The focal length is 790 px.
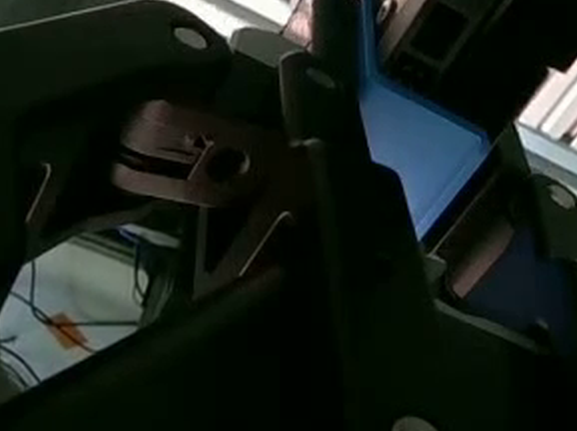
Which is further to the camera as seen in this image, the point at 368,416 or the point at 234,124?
the point at 234,124

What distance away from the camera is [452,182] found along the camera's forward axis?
135 mm

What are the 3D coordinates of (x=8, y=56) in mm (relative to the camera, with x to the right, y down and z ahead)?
(-32, -18, 92)

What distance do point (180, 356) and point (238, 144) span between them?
1.66 inches

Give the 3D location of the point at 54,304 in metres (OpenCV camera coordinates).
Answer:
(-0.435, 0.162, 1.535)

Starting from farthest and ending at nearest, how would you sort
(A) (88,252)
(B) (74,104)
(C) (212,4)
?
(A) (88,252)
(C) (212,4)
(B) (74,104)

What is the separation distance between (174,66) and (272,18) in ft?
1.178

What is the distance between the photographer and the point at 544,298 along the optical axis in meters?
0.103

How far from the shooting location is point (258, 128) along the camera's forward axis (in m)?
0.110

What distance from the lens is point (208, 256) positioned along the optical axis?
11.1 centimetres

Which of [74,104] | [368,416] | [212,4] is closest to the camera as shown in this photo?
[368,416]

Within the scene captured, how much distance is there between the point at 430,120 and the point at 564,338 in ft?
0.152

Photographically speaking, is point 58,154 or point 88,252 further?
point 88,252

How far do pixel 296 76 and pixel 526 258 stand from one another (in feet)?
0.139

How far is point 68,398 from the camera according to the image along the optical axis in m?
0.066

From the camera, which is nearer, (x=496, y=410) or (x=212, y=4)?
(x=496, y=410)

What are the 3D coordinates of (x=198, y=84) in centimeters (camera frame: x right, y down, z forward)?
(-1.2, -1.8, 10.6)

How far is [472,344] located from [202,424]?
3.5cm

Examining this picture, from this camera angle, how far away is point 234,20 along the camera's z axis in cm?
45.0

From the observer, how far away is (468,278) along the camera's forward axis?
0.127 m

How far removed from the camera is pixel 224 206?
0.113 m

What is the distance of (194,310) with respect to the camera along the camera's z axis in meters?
0.079
